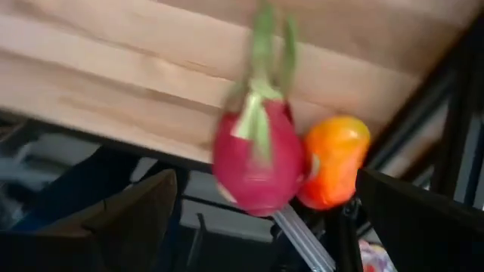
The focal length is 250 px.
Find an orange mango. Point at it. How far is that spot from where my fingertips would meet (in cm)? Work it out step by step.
Where the fingertips would meet: at (270, 177), depth: about 10.9 cm
Orange mango: at (332, 158), depth: about 23.1 cm
Ahead = object depth - fingertip depth = 23.1 - 10.9 = 12.2 cm
Right of the fingertips: about 7.0 cm
Down from the fingertips: about 0.3 cm
Straight-line distance = sqrt(ahead^2 + right^2 + down^2) = sqrt(12.2^2 + 7.0^2 + 0.3^2) = 14.1 cm
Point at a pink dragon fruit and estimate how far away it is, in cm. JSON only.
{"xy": [257, 154], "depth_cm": 20.3}
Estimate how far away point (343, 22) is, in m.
0.187
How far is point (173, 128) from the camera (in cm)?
28.8
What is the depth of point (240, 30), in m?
0.200
